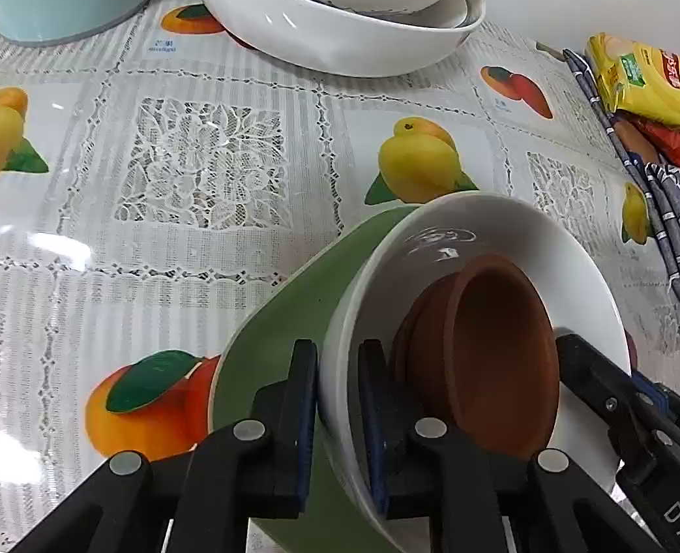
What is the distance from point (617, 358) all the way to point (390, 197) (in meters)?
0.134

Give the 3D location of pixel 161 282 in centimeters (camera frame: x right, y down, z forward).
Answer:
(-7.3, 0.3, 15.4)

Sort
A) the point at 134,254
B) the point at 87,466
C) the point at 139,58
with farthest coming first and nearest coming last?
1. the point at 139,58
2. the point at 134,254
3. the point at 87,466

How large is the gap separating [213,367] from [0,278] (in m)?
0.105

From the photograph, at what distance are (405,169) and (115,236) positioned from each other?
15.1 centimetres

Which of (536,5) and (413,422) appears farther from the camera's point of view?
(536,5)

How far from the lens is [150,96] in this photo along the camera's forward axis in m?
0.181

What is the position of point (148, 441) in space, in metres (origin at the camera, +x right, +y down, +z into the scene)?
(-0.073, 0.064, 0.132)

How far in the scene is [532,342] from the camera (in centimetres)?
13.2

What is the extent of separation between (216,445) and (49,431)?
104 millimetres

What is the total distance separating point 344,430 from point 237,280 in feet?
0.319

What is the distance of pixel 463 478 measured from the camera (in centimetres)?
6.4

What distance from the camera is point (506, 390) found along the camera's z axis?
4.94 inches

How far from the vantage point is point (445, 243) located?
12.4 cm

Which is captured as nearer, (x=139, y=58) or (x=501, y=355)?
(x=501, y=355)

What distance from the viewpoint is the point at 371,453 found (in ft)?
0.253

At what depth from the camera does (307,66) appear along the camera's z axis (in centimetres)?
19.4

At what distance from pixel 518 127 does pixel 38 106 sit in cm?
32.4

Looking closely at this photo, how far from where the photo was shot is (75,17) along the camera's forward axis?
16.7cm

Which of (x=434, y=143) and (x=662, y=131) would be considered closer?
(x=434, y=143)

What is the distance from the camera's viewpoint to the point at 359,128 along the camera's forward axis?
8.44 inches

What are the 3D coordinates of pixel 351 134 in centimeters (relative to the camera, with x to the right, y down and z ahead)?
(0.7, -7.8, 21.1)

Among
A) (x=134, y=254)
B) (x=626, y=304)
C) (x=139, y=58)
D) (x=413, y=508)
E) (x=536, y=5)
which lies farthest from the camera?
(x=536, y=5)
